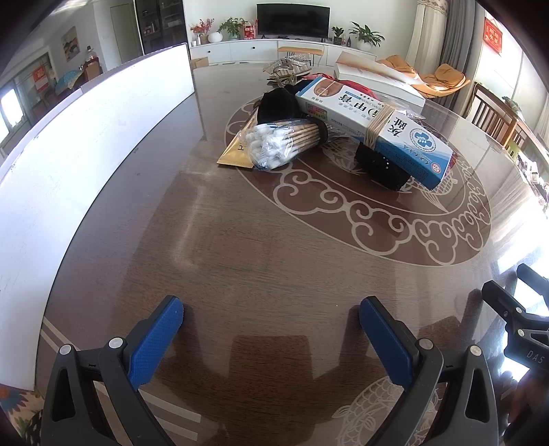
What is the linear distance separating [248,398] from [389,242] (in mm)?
138

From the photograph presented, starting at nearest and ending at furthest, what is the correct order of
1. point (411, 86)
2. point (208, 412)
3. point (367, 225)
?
point (208, 412) → point (367, 225) → point (411, 86)

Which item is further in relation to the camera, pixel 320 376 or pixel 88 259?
pixel 88 259

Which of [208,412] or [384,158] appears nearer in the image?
[208,412]

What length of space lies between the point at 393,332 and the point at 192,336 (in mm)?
105

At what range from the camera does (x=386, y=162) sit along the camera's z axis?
0.15m

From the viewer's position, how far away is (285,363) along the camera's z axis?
10.0 centimetres

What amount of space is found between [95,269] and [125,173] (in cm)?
11.4

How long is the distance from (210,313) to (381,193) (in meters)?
0.16

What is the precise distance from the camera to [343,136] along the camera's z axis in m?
0.21

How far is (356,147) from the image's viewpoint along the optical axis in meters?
0.20

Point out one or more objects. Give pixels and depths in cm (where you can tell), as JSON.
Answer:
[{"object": "table", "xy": [240, 260], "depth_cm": 13.3}, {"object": "blue box", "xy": [374, 125], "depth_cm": 13.3}, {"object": "white board", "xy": [85, 143]}, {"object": "black pouch", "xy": [380, 165], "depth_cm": 15.7}, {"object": "gold packet", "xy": [235, 152], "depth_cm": 18.1}]

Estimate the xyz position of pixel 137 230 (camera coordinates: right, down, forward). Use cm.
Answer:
(-10.5, -0.6, 14.6)

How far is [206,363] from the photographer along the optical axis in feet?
0.33

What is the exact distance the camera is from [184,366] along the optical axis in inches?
3.85

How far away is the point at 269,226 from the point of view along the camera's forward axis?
0.15m

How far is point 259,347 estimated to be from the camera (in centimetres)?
10.5

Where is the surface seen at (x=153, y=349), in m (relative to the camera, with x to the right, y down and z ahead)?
(-0.050, 0.049, 0.073)
